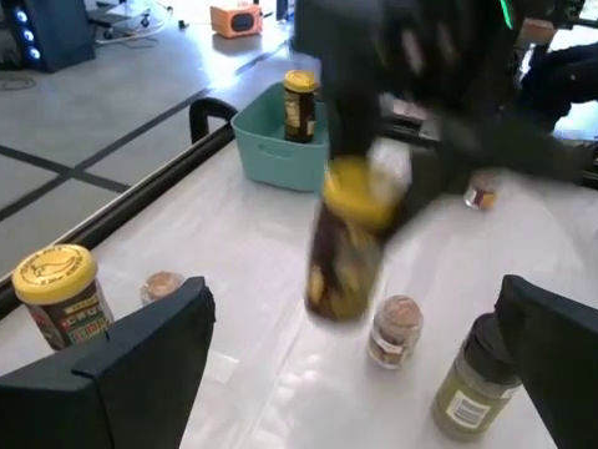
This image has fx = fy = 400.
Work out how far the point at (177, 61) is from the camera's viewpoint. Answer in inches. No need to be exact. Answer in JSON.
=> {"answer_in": 131}
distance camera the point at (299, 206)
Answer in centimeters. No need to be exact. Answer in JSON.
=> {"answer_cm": 54}
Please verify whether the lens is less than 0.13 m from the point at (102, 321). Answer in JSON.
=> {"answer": false}
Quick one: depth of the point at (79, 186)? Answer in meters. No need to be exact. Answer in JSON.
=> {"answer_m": 1.96}
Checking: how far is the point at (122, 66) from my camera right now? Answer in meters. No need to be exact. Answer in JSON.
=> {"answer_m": 3.19}
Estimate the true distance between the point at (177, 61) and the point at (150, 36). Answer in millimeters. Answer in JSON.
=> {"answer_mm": 718}
